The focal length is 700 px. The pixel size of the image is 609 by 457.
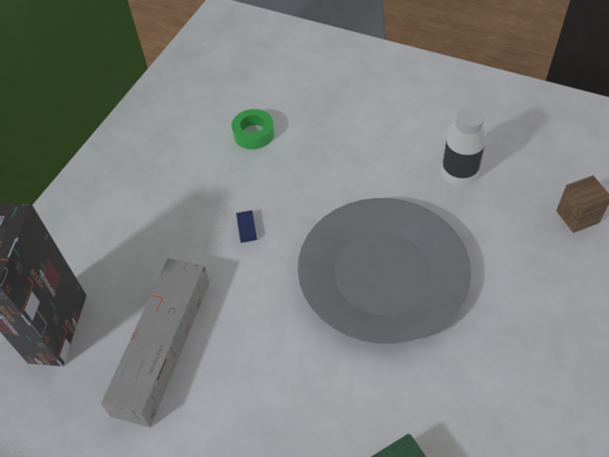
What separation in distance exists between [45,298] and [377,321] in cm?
33.6

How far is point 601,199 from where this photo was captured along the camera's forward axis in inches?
30.17

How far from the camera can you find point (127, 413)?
673 millimetres

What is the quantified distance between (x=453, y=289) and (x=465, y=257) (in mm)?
42

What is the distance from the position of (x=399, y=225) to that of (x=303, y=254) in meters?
0.118

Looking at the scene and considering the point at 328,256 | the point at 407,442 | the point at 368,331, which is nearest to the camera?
the point at 407,442

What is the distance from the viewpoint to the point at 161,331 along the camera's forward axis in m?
0.714

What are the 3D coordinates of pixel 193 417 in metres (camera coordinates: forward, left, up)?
(0.697, 0.110, -0.187)

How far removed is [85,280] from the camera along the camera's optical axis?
2.616ft

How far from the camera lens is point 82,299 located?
2.540ft

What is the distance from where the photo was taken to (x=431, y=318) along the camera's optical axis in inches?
28.80

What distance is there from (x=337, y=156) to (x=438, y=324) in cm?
26.9

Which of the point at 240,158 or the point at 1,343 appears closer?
the point at 1,343

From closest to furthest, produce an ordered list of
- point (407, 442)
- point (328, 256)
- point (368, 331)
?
point (407, 442) → point (368, 331) → point (328, 256)

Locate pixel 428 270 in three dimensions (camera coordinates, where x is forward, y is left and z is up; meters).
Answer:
(0.778, -0.137, -0.046)

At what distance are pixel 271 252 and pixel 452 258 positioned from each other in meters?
0.204

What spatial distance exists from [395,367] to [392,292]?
0.284 feet

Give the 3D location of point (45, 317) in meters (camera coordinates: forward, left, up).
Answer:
(0.689, 0.254, -0.087)

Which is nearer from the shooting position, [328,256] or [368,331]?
[368,331]

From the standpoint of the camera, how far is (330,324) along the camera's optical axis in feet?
2.393

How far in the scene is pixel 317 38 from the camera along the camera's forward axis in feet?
3.350

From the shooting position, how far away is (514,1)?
2.471 meters
